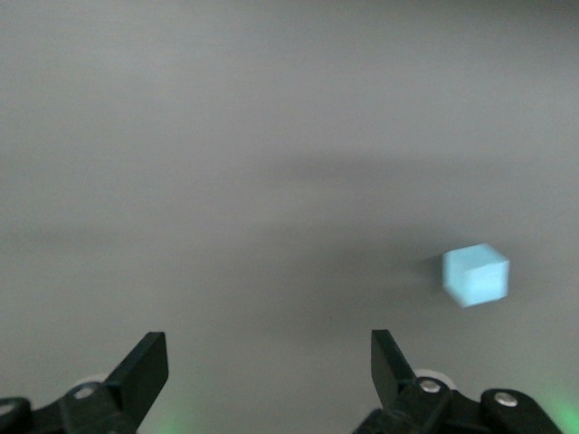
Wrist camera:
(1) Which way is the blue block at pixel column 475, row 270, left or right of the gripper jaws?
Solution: right
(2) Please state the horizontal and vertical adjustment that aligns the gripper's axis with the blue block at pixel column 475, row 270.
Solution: Right 10.6 inches and down 1.5 inches.
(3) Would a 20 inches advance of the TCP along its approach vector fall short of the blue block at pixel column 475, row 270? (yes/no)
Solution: No.
